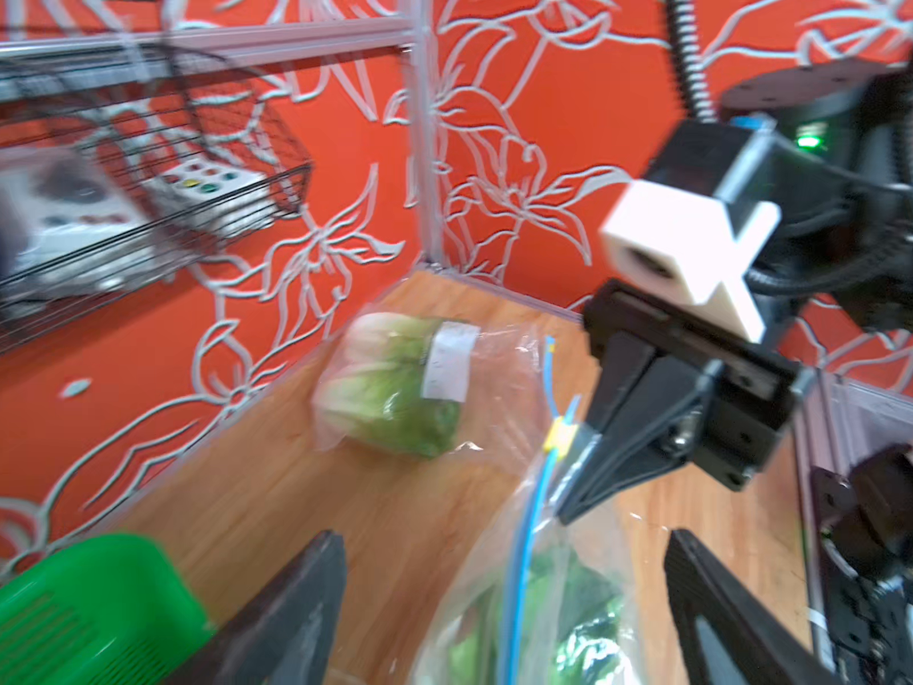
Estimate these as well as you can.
The sideways correction needed to align the end effector with the white label @ x=454, y=338 is 7 centimeters left.
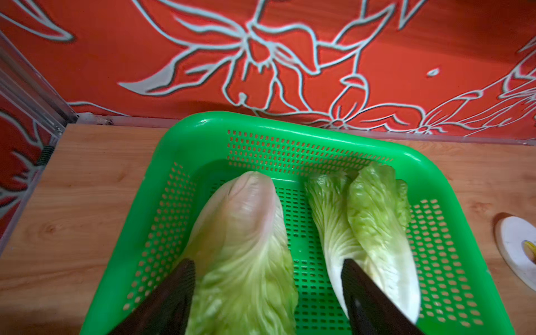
The sideways correction needed to align the end effector with the green basket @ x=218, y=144 is 7 centimeters left.
